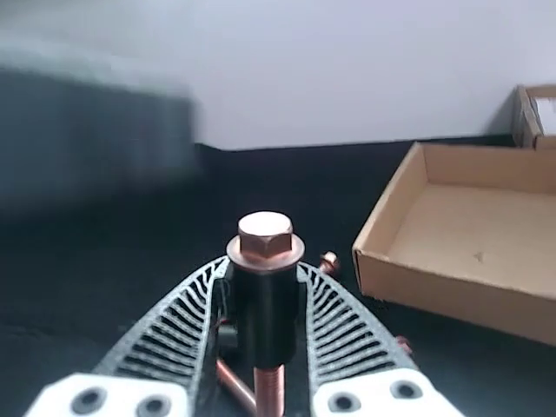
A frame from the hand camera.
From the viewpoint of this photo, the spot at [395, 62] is 41 cm away.
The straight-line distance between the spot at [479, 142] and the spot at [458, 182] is 9 cm.
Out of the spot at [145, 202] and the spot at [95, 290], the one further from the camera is the spot at [145, 202].
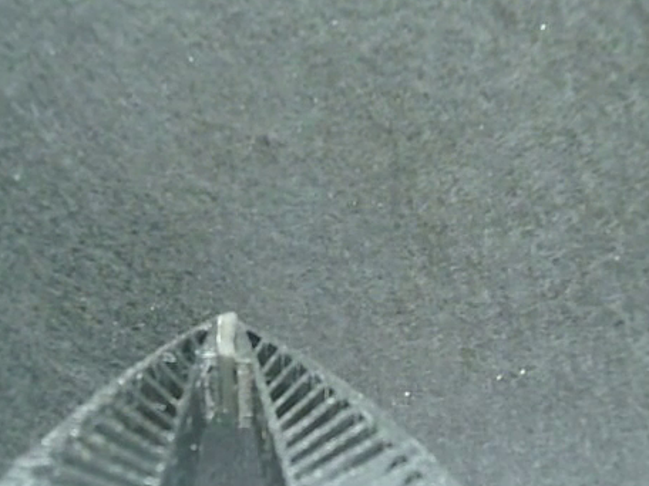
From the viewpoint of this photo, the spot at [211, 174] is 16 cm away.
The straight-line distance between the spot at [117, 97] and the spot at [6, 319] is 6 cm.
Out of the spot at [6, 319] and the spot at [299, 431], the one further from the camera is the spot at [6, 319].
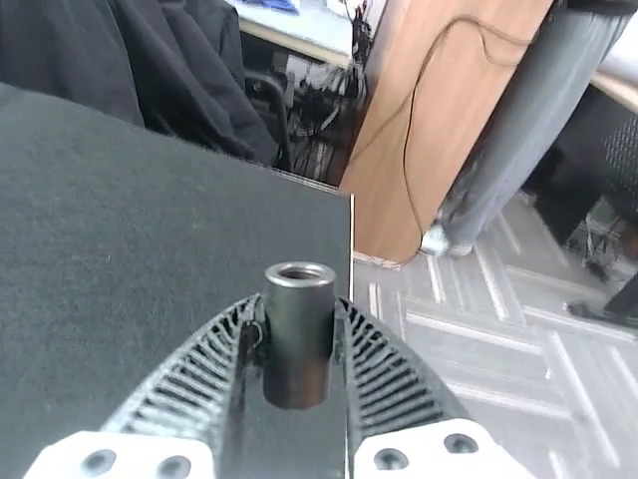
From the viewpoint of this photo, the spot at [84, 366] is 22 cm away.
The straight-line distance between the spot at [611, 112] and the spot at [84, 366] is 250 cm.
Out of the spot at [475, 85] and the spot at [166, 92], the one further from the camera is the spot at [475, 85].
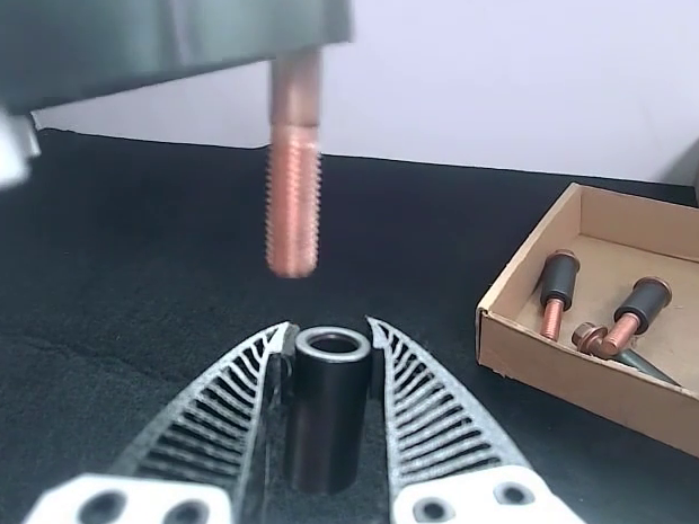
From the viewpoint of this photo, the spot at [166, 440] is 9 cm away.
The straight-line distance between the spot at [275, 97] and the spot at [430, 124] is 42 cm.
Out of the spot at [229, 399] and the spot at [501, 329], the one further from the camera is the spot at [501, 329].
